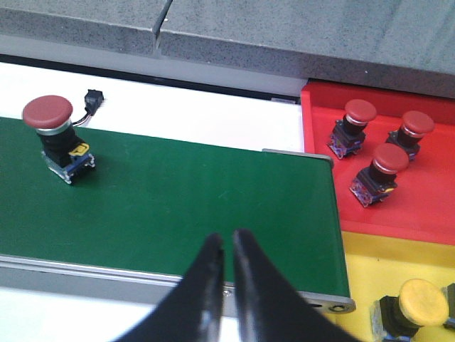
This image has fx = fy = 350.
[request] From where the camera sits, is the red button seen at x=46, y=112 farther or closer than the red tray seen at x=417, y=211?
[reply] closer
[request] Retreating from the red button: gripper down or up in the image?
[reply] down
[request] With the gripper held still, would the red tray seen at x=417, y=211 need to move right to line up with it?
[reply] No
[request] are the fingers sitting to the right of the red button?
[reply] Yes
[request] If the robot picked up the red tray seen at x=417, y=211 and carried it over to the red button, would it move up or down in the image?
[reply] up
